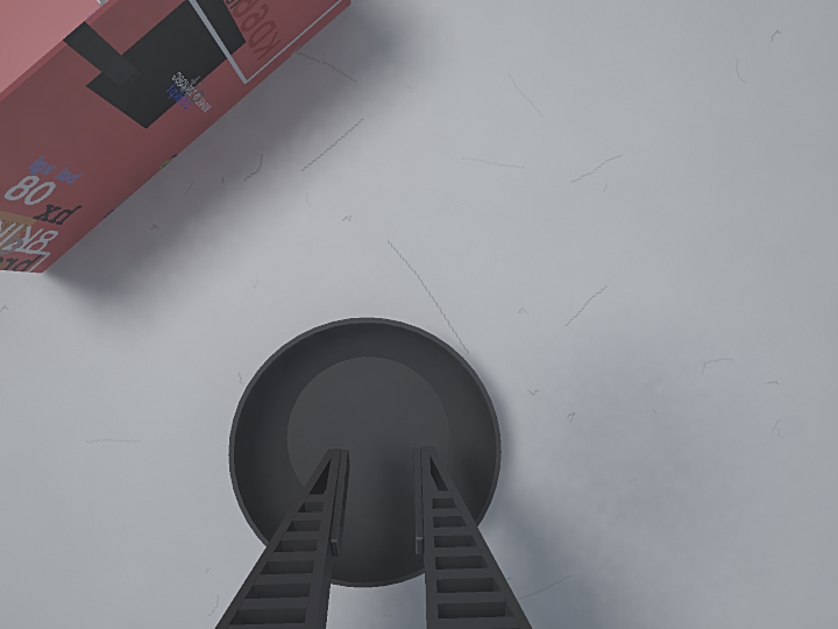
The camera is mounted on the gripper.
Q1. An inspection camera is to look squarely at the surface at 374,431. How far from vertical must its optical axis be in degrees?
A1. 0°

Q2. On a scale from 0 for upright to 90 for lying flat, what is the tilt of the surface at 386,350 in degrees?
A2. 54°

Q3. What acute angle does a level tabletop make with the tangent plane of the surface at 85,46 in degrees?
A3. 90°

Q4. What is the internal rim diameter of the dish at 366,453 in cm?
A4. 8.3 centimeters

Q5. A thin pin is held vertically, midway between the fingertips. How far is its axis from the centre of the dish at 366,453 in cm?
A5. 0.7 centimeters

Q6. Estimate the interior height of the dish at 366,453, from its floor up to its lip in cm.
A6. 2.1 centimeters

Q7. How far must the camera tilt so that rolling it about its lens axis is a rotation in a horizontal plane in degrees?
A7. 3°

